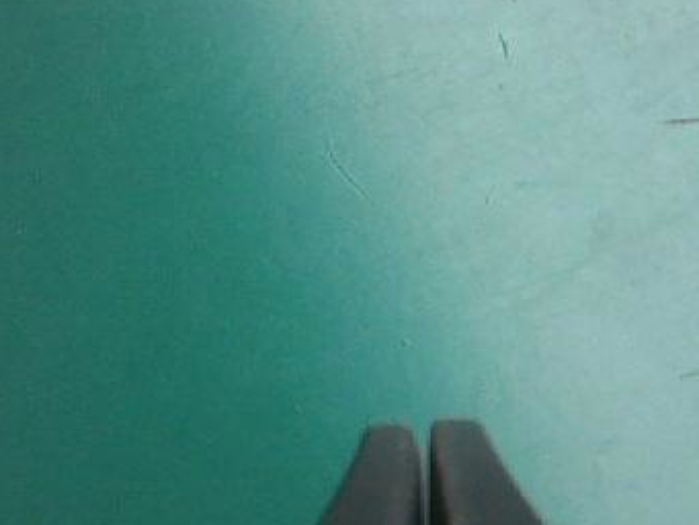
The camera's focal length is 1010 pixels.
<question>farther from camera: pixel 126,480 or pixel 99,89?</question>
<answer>Pixel 99,89</answer>
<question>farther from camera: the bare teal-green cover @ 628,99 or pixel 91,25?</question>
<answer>Pixel 91,25</answer>
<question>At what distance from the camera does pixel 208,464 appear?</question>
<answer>Approximately 9.6in</answer>
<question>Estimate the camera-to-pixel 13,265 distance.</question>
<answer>Approximately 10.7in</answer>
